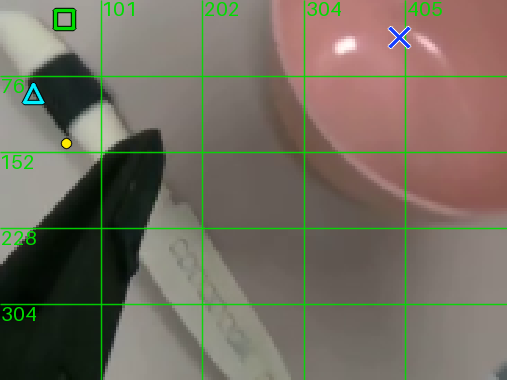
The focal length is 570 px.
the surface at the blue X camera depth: 284 mm.
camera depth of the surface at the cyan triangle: 254 mm.
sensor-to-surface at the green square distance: 268 mm.
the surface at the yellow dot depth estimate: 249 mm.
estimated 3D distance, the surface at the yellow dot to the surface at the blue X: 167 mm.
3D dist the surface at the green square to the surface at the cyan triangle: 39 mm.
